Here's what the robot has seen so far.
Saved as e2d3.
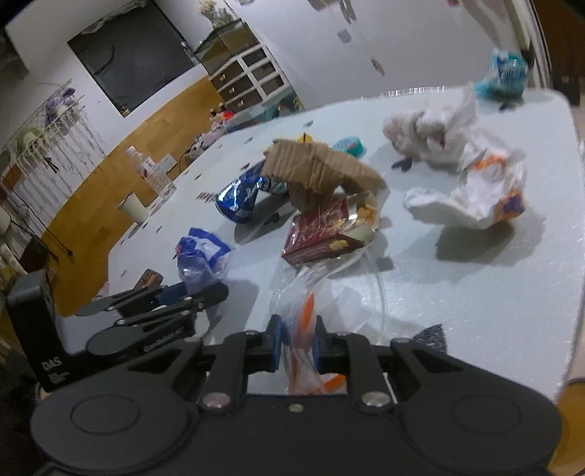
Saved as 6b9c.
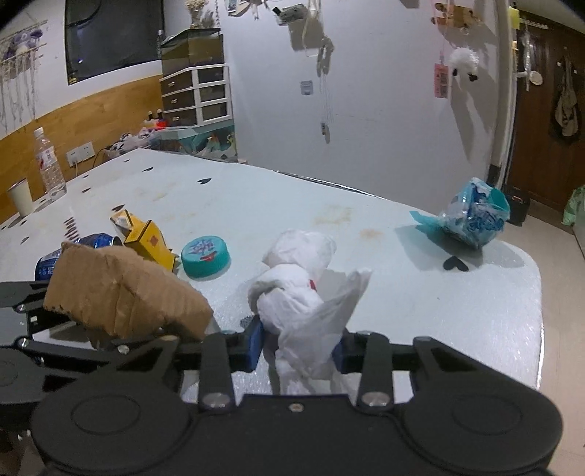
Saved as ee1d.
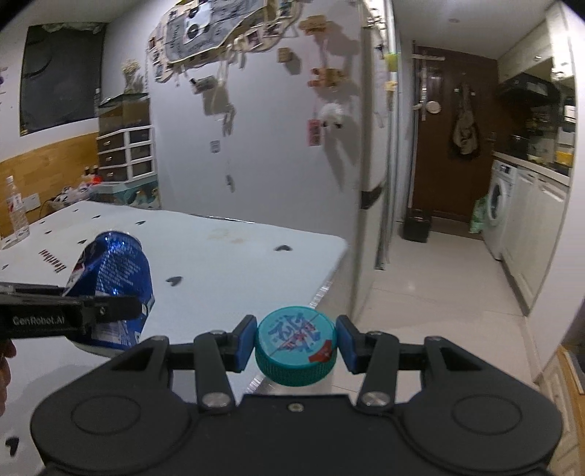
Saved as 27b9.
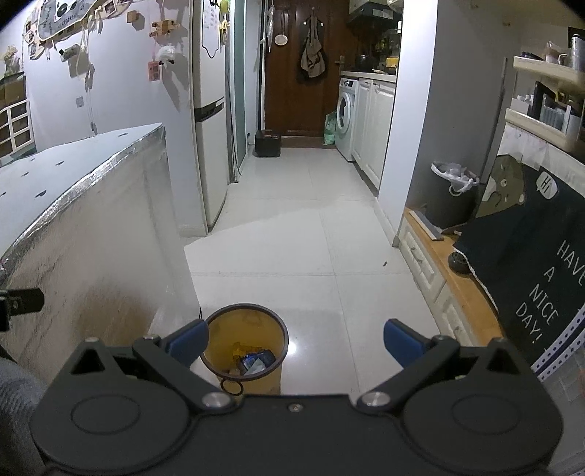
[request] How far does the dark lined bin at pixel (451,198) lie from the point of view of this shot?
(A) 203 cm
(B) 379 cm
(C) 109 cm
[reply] C
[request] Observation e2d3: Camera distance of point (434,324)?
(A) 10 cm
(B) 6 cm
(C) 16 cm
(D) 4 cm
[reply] C
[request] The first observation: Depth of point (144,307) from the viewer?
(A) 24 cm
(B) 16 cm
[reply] A
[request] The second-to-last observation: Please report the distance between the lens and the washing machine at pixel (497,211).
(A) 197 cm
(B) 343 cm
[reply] A
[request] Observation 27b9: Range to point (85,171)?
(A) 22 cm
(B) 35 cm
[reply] B
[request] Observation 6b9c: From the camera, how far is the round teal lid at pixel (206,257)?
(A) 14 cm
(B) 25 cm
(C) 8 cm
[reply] B
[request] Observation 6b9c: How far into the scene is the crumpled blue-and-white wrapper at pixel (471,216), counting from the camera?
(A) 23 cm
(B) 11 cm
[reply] A
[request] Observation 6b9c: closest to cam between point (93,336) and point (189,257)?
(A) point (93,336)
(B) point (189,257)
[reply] A
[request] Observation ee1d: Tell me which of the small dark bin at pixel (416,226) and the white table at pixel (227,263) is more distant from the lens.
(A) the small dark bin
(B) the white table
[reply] A
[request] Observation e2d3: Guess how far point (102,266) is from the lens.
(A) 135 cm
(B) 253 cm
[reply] A
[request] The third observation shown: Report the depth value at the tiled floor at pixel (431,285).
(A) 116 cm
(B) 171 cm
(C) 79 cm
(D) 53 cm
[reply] B
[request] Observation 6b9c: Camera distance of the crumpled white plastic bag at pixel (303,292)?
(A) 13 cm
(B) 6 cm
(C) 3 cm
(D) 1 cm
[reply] A
